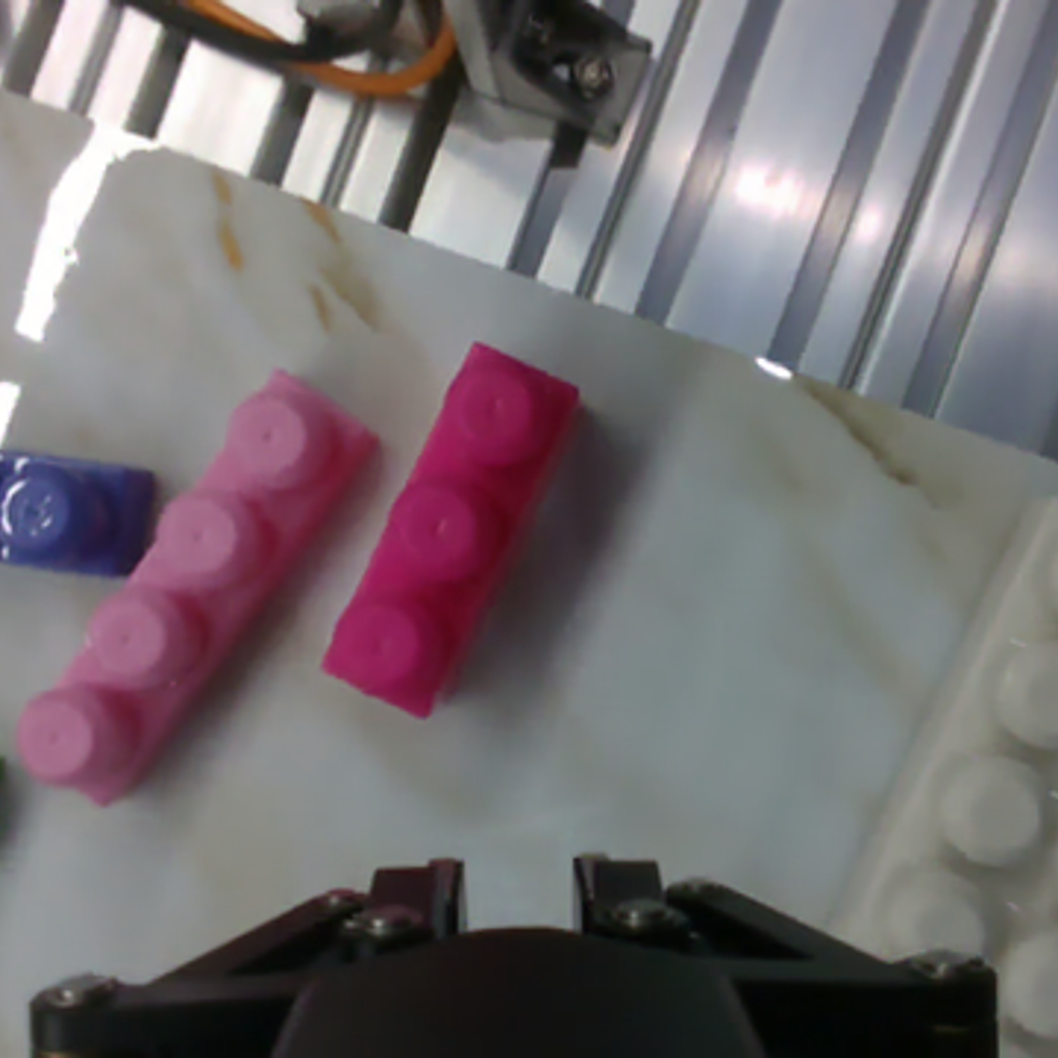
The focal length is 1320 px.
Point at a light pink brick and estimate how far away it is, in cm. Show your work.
Position in the image: (201, 589)
Edge pixels: (55, 782), (330, 404)
Size in the image = √((330 − 55)² + (782 − 404)²) = 467 px
Physical size ≈ 12.1 cm
Distance = focal length × physical size ÷ size in the image = 1320 × 12.1 ÷ 467 = 34.2 cm
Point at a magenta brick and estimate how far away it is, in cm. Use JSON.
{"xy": [448, 530], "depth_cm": 32.2}
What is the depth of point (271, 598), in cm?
37.9
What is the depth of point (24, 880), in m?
0.384
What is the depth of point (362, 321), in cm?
38.2
